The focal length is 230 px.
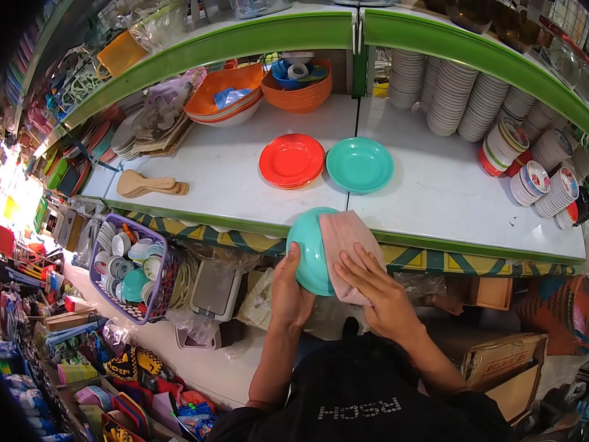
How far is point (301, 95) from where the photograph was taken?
0.481 meters

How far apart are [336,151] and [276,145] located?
140mm

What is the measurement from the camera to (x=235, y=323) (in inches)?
43.07

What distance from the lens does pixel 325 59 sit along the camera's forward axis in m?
0.509

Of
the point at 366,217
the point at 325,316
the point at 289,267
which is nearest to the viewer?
the point at 289,267

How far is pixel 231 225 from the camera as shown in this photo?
0.518m

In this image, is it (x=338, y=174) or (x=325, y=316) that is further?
(x=325, y=316)

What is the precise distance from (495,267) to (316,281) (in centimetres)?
56.0

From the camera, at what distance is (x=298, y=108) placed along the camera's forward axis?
1.679 ft

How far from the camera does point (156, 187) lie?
52.5 centimetres

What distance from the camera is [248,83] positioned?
597mm

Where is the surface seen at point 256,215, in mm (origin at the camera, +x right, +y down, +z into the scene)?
(-82, -13, 491)

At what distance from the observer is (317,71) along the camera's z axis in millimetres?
487

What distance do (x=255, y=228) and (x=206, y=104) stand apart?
0.413m

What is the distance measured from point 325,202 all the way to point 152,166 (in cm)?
58.5

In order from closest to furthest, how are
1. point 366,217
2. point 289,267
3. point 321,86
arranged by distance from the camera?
point 289,267
point 366,217
point 321,86

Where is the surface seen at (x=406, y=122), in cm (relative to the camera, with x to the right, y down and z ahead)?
(31.1, -28.1, 54.2)

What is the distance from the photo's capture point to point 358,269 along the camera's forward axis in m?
0.312

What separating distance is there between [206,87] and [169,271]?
1.972ft

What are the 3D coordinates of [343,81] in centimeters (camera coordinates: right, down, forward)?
(14.3, -43.2, 59.4)

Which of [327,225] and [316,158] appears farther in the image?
[316,158]

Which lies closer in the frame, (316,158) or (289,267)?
(289,267)

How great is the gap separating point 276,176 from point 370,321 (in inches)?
13.39
